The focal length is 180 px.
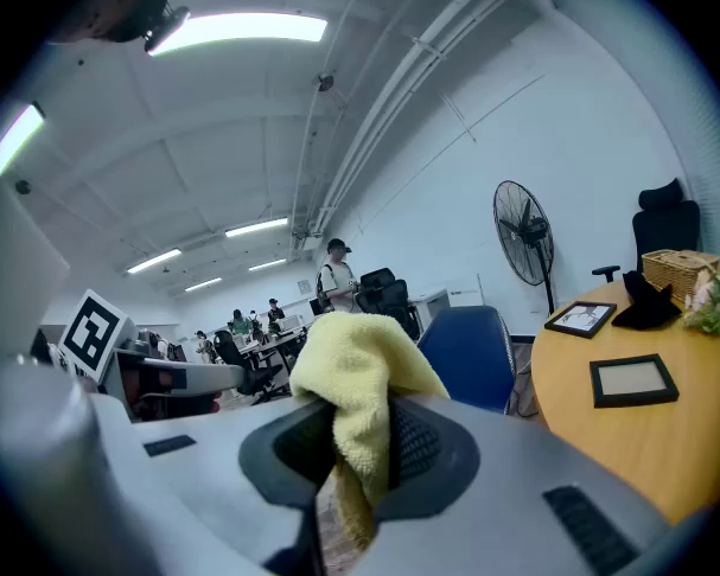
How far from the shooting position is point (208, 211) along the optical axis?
285.9 centimetres

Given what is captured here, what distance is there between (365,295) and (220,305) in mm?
4839

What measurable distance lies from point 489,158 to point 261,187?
11.828 feet

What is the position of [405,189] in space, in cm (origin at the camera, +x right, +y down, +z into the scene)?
(58.1, -130.6, 215.6)

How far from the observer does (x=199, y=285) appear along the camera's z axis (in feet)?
13.58

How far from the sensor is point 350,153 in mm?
2005

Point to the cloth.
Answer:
(356, 378)

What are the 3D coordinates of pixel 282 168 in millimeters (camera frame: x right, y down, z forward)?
(-1382, -2136, 2769)

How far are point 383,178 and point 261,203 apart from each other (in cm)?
263.5

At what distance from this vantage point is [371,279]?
65.25 inches

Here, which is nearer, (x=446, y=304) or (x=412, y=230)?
(x=446, y=304)

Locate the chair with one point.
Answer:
(467, 357)

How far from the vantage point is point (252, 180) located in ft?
8.96

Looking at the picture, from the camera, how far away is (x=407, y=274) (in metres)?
2.62

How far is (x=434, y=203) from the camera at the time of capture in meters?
1.86

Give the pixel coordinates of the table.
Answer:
[628, 454]

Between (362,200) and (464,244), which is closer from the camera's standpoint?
(464,244)

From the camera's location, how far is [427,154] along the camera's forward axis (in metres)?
1.70

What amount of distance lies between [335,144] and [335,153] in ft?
0.71

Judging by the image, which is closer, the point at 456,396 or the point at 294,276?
the point at 456,396
